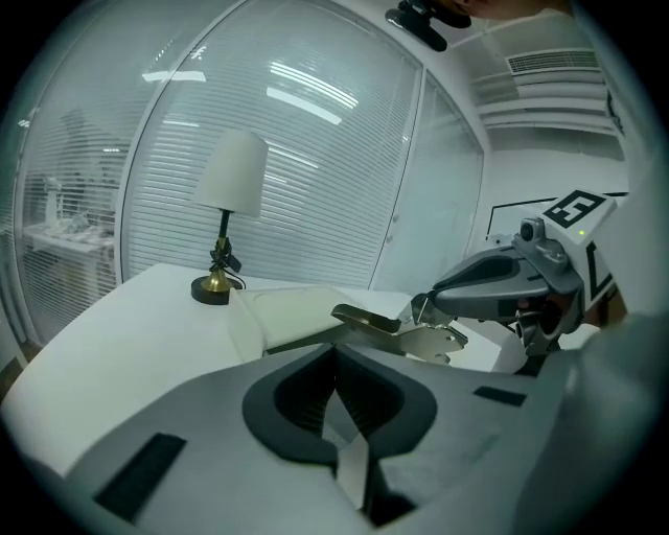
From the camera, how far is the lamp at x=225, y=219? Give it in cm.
31.6 centimeters
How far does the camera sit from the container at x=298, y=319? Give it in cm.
23.6 centimeters
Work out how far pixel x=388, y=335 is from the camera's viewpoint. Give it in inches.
5.4 inches
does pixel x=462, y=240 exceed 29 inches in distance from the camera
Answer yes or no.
yes
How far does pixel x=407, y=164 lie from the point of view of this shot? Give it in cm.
68.0 centimeters
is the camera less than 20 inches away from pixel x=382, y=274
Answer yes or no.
no
